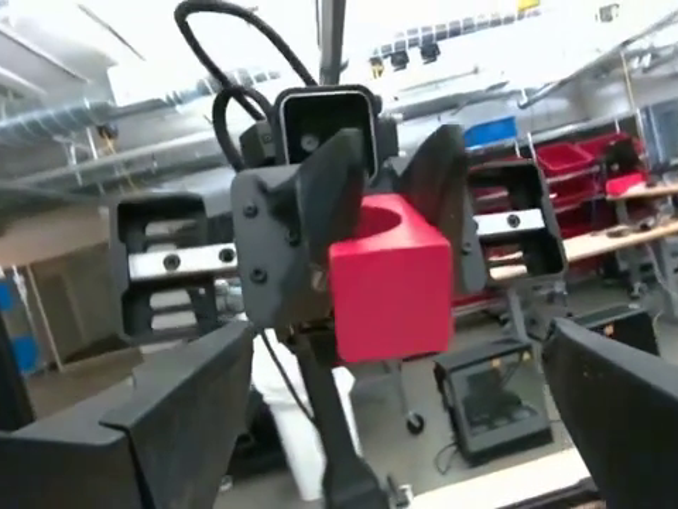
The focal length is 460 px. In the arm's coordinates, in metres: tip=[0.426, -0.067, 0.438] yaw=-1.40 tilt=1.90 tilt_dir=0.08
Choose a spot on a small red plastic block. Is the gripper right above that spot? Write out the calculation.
Small red plastic block: pixel (390, 280)
Going straight down, the gripper lands at: (404, 333)
Gap right in the image ≈ 0.001 m
Gap up in the image ≈ 0.006 m
Image right, in the arm's axes = (cos(yaw), sin(yaw)) = (cos(-1.40), sin(-1.40)) = (0.170, -0.985)
Image up, in the arm's axes = (-sin(yaw), cos(yaw)) = (0.985, 0.170)
Move = gap right · image right + gap up · image up = 0.001 · (0.170, -0.985) + 0.006 · (0.985, 0.170) = (0.006, 0.000) m
Target = tip + move = (0.426, -0.067) + (0.006, 0.000) = (0.432, -0.067) m
Distance to move = √(0.006² + 0.000²) = 0.006 m
Lined up (within 0.02 m)? 0.006 < 0.02, so yes
